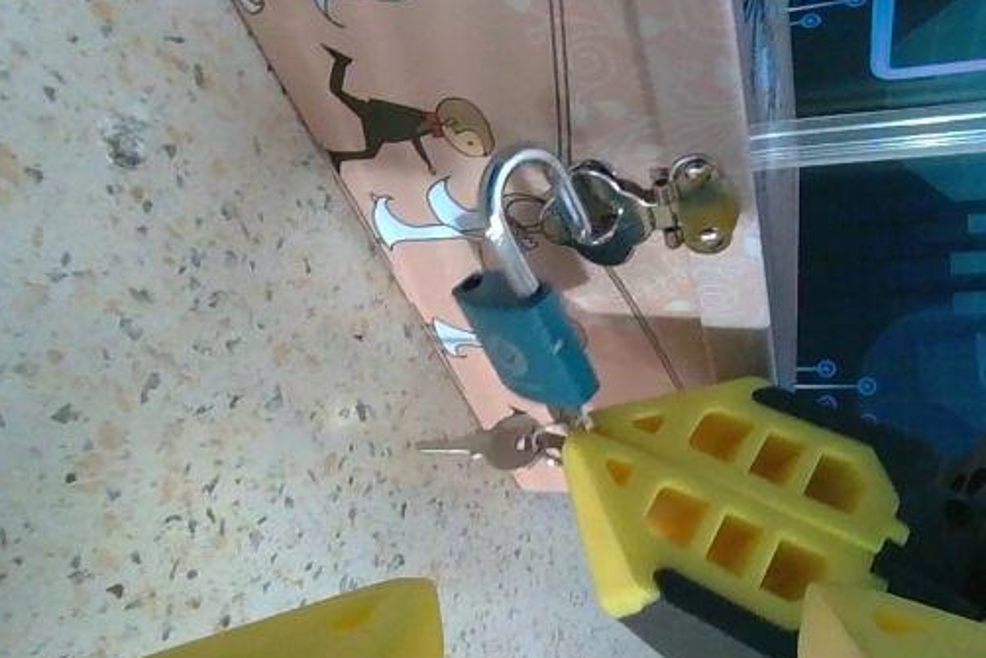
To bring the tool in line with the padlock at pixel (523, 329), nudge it left.
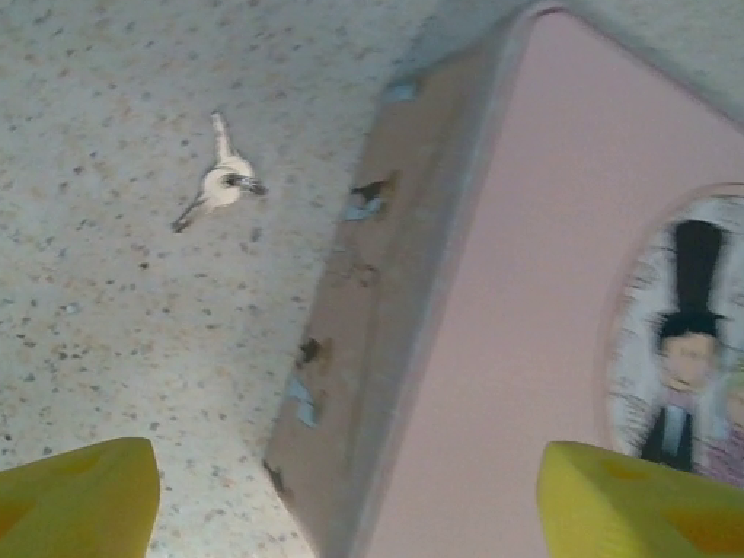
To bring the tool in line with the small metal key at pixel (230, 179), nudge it left.
